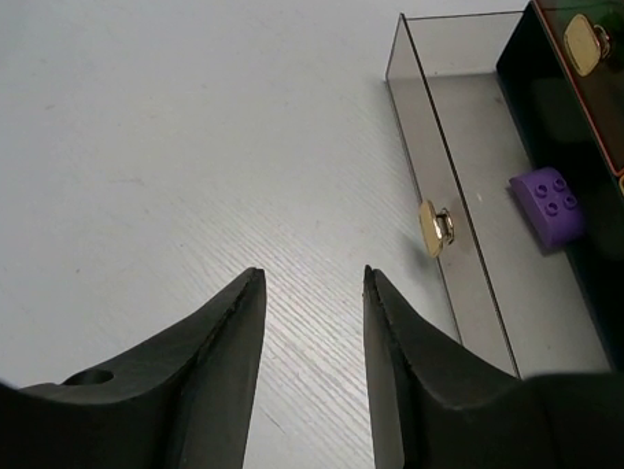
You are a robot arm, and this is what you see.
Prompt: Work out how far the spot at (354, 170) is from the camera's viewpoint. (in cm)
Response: 42.7 centimetres

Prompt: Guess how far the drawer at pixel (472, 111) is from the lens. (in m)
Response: 0.458 metres

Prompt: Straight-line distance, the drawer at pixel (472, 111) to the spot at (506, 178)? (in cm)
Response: 6.9 centimetres

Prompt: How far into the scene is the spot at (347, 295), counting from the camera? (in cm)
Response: 38.5 centimetres

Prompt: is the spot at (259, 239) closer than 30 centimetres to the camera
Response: No

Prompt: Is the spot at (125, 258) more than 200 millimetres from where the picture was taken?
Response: Yes

